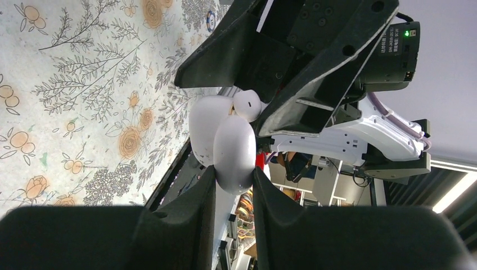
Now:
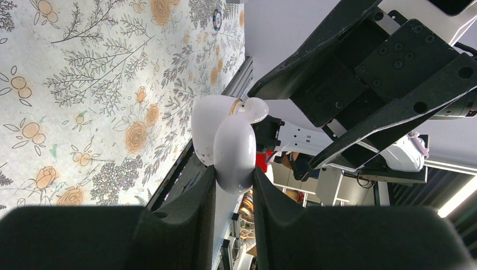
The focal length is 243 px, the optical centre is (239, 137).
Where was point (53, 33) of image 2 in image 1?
[41, 39]
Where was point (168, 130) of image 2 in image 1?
[162, 134]
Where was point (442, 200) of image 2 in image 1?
[435, 198]
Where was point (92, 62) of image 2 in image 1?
[83, 68]
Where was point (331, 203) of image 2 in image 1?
[328, 203]
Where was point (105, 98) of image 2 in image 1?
[97, 104]
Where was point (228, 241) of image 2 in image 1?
[225, 242]
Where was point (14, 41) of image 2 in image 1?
[0, 49]
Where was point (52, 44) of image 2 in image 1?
[39, 50]
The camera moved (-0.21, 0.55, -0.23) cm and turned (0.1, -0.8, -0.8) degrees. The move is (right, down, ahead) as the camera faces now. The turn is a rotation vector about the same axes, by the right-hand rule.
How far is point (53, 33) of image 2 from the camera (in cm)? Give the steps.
Match in image 1: (41, 39)
Lens distortion: small
Corrected for the turn = (41, 39) rotated by (-0.1, 0.8, 0.8) degrees = (48, 38)
Disparity in x = 48 - 53 = -5 px, too small to triangulate
Depth by eye ≈ 19.1 cm
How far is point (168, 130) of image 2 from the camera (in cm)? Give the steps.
Match in image 1: (162, 134)
Lens distortion: small
Corrected for the turn = (162, 134) rotated by (-0.1, 0.8, 0.8) degrees = (166, 133)
Disparity in y = 133 - 130 = 3 px, too small to triangulate
Depth by eye ≈ 38.5 cm
